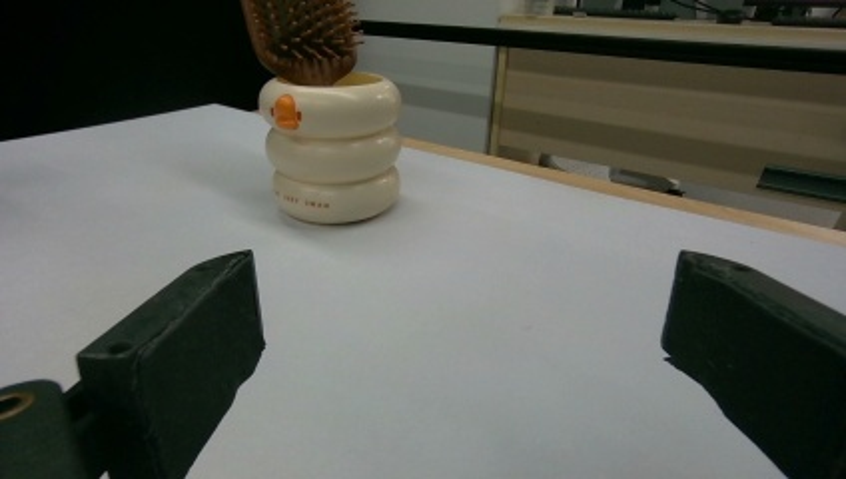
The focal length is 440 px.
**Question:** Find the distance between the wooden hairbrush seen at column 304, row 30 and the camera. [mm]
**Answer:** Estimated at 308 millimeters.

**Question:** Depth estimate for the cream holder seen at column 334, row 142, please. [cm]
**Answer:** I'd say 29.9 centimeters.

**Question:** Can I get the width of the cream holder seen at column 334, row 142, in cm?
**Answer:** Approximately 9.8 centimeters.

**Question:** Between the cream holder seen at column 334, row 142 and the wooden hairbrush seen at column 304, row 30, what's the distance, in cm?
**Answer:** It comes to 8.6 centimeters.

